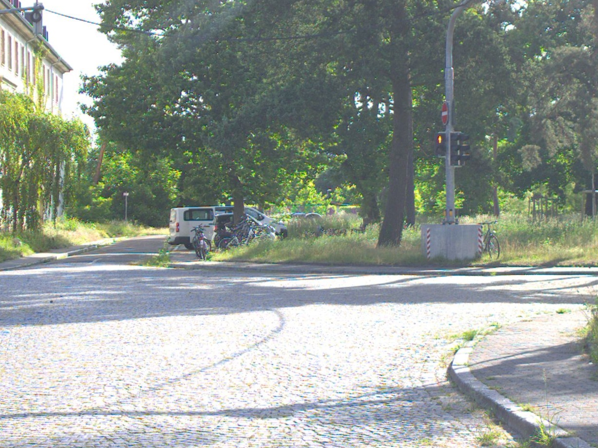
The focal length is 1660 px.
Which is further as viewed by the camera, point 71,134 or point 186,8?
point 71,134

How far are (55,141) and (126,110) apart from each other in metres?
11.3

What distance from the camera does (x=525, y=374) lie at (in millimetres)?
14778

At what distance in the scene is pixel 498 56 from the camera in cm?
4620

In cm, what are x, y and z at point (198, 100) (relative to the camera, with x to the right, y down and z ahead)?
(-370, -451, 6108)

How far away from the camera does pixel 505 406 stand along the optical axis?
41.5 ft

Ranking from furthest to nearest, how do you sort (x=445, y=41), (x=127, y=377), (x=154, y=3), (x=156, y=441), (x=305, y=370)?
(x=154, y=3) > (x=445, y=41) > (x=305, y=370) > (x=127, y=377) > (x=156, y=441)

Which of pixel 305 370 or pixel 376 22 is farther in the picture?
pixel 376 22

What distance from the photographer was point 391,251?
149 ft

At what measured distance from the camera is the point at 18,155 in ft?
249

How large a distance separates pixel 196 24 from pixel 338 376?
48.3m

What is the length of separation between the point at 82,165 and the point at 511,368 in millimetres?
58697

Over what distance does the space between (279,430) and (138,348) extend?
6.85 metres

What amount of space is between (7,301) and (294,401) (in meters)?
15.3

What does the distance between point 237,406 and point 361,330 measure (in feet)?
26.9

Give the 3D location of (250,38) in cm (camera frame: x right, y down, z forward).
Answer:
(-178, -671, 6040)

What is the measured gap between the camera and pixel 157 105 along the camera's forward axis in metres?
62.9

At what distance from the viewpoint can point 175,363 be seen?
16279 mm

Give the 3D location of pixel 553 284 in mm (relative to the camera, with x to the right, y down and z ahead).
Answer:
(5120, 1202, 33721)

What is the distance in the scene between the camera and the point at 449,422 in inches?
483

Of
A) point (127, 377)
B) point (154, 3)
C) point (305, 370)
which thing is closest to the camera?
point (127, 377)

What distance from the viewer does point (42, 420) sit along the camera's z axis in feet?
39.4

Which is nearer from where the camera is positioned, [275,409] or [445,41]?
[275,409]
